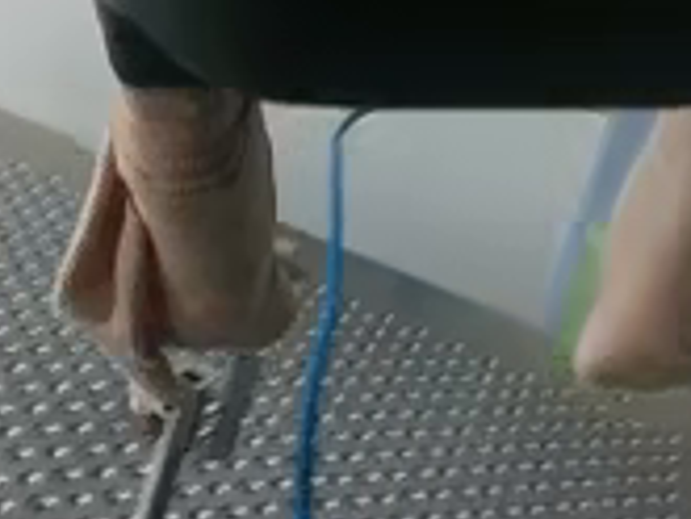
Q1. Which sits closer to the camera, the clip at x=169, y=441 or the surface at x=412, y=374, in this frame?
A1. The clip at x=169, y=441.

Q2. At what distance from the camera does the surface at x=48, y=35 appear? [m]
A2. 1.220 meters.

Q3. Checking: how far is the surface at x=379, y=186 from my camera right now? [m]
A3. 1.187 meters.

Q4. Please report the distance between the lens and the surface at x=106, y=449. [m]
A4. 0.498 meters.

